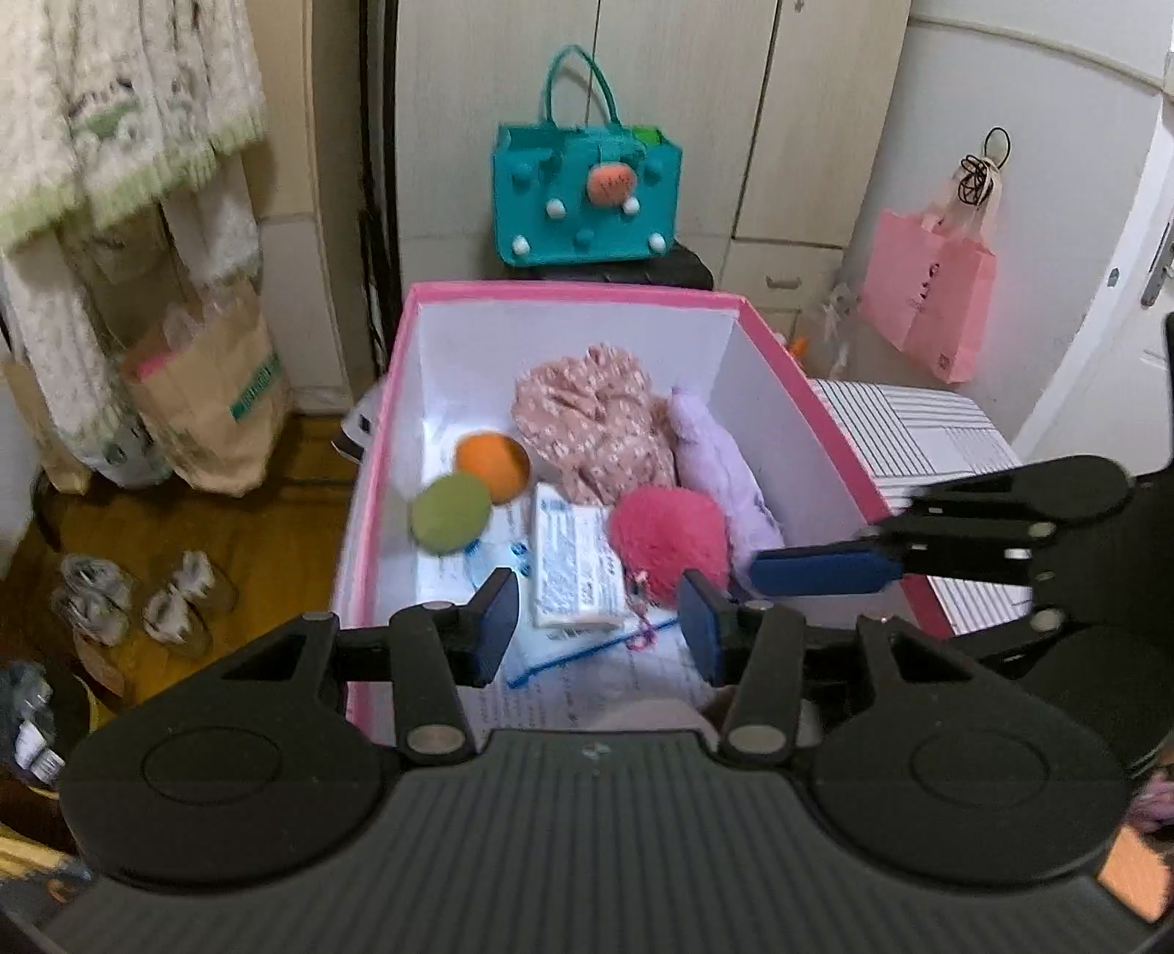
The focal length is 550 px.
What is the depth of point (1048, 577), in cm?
10.2
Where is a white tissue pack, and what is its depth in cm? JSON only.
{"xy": [573, 563], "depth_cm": 24.3}
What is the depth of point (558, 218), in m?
0.772
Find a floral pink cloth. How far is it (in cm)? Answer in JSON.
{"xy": [588, 418], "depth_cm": 26.7}
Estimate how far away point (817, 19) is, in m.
0.740
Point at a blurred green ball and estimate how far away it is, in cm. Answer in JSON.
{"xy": [449, 510], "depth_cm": 26.6}
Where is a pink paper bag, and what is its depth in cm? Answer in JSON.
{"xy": [929, 294], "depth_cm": 85.6}
